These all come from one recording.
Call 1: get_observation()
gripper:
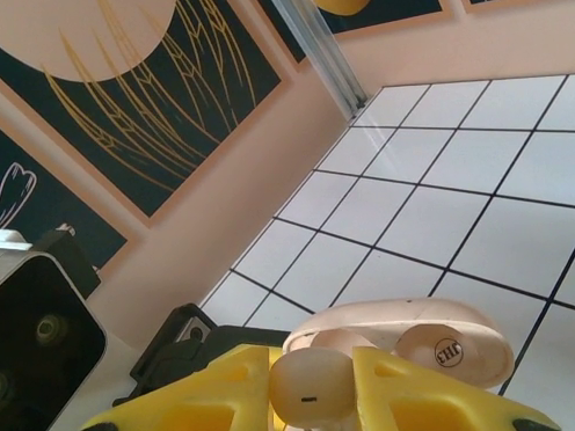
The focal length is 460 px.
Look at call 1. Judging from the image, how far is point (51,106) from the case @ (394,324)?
They're about 23.2 in apart.

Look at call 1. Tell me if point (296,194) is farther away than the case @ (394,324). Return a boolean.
True

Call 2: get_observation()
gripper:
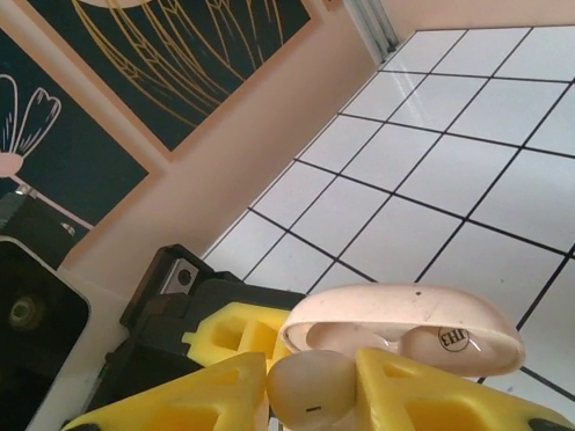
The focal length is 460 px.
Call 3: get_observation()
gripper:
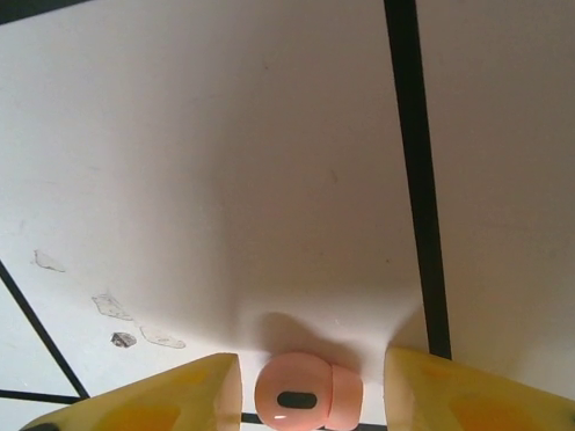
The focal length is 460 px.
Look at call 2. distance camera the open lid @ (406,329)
I'd say 3.8 in.

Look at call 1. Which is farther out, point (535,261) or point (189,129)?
Looks like point (189,129).

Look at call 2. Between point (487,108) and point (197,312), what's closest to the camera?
point (197,312)

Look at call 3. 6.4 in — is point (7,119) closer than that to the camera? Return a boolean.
True

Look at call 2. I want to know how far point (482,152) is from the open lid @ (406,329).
They're about 17.3 in apart.

